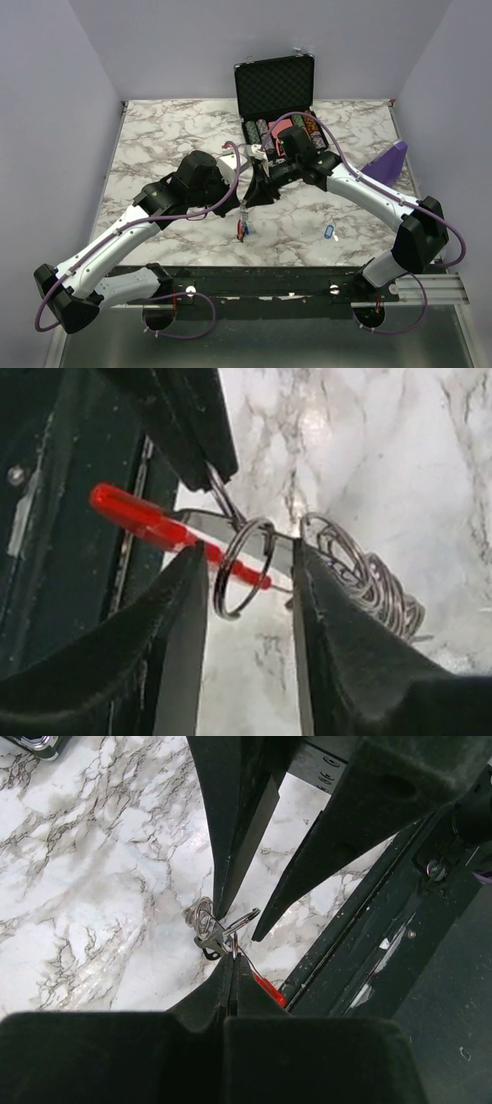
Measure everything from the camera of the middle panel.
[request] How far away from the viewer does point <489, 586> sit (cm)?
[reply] 32.6 centimeters
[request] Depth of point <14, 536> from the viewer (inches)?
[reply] 16.2 inches
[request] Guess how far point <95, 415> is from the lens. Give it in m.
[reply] 0.415 meters
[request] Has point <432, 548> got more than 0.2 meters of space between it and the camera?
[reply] yes
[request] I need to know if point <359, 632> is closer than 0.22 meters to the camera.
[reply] yes
